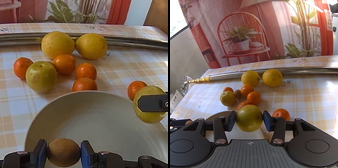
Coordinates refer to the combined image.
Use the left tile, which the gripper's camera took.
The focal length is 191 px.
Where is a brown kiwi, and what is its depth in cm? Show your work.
Position in the image: (63, 152)
Endpoints: (63, 138), (63, 167)
Apparent span = 167 − 138 = 29 px
Actual span ≈ 2.2 cm
Distance from the camera = focal length × actual span / apparent span = 191 × 2.2 / 29 = 14.5 cm
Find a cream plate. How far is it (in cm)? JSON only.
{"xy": [101, 120], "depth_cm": 26.3}
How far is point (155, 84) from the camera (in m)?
0.363
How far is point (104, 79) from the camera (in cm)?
34.5
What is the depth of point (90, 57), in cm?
36.6
